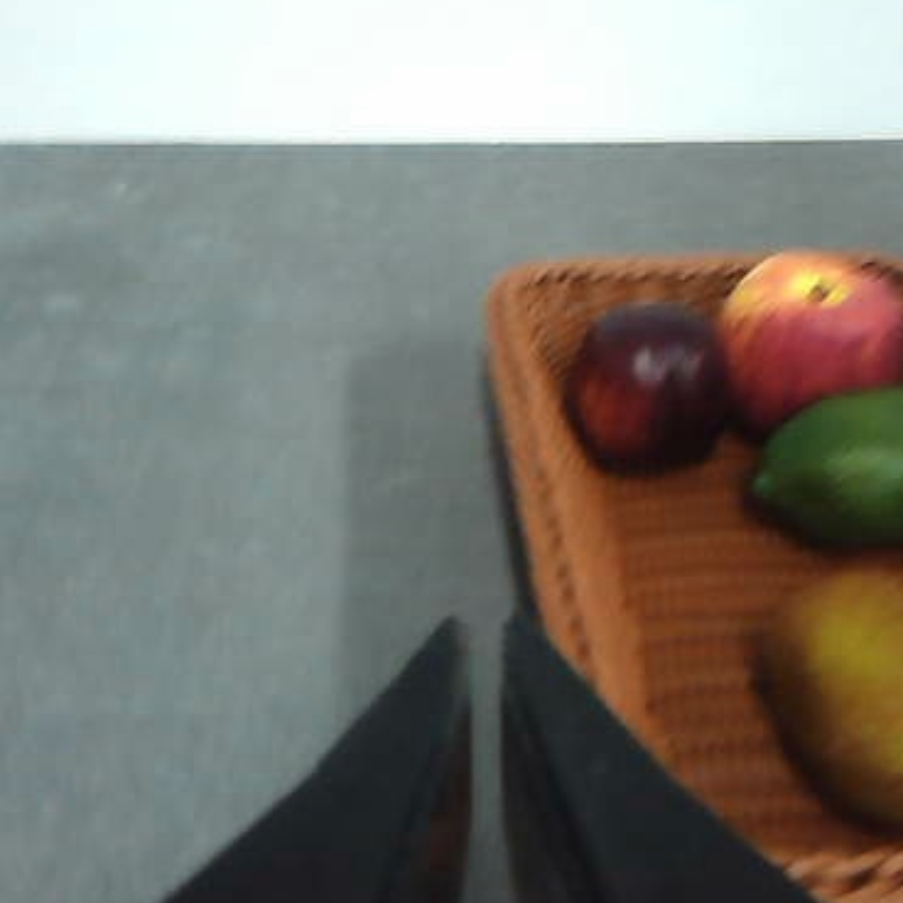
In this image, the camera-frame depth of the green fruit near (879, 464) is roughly 371 mm.
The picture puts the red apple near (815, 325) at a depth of 409 mm.
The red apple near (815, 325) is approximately 70 mm in width.
